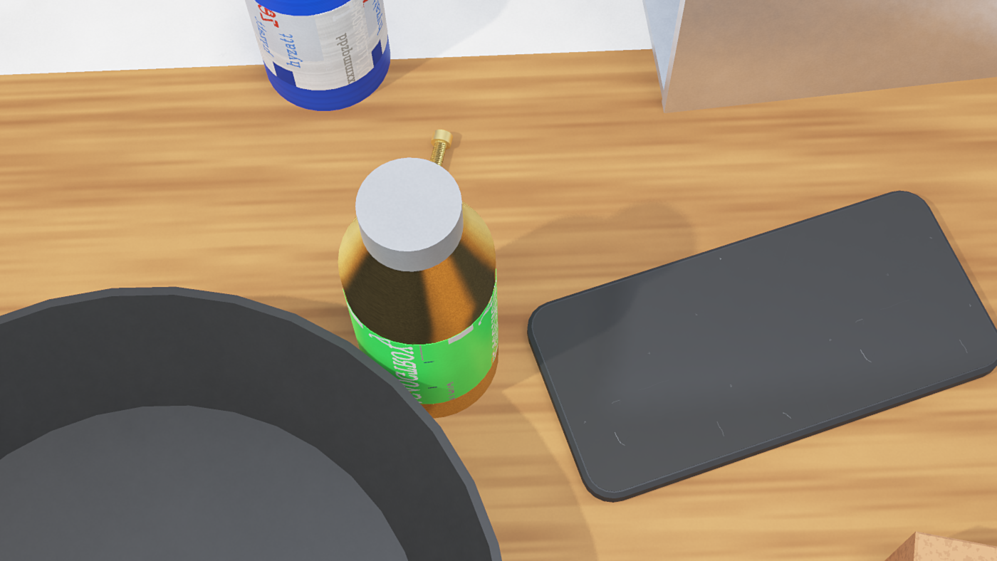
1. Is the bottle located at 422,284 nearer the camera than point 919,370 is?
yep
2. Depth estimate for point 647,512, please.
45.5 cm
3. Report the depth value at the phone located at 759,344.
47.2 cm
